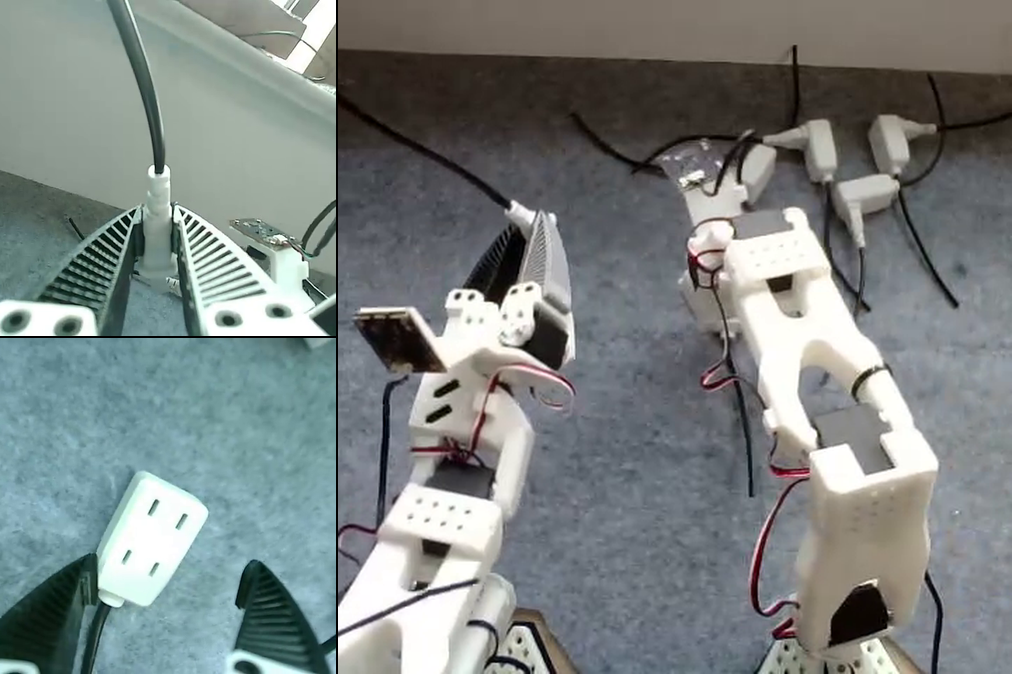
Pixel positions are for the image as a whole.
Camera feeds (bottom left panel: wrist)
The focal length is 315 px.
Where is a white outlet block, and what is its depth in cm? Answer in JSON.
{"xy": [154, 537], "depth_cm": 11.9}
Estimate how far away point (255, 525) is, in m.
0.14
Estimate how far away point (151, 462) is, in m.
0.13
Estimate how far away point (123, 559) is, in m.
0.12
